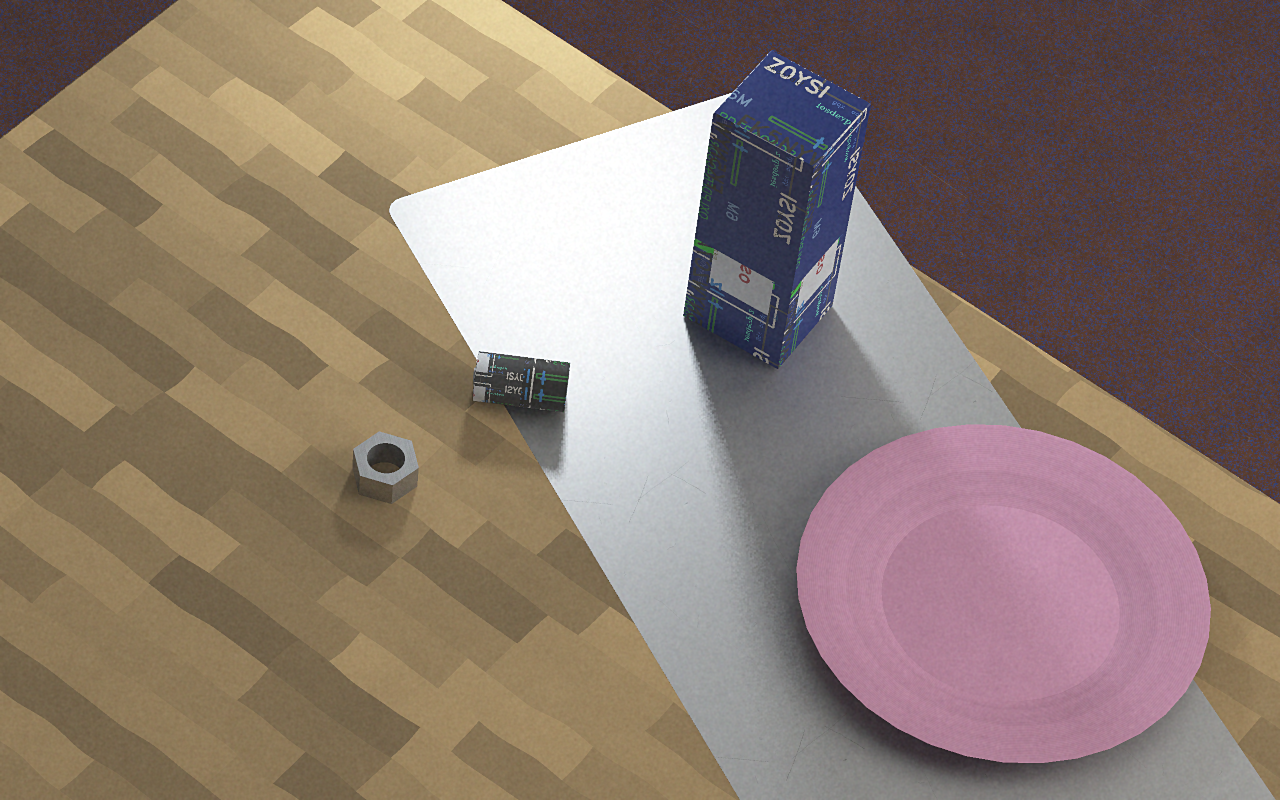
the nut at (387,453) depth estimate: 2.7 meters
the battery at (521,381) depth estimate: 2.8 meters
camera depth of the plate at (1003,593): 2.7 meters
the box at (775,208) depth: 2.7 meters
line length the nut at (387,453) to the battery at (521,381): 0.1 meters
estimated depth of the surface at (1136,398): 4.0 meters
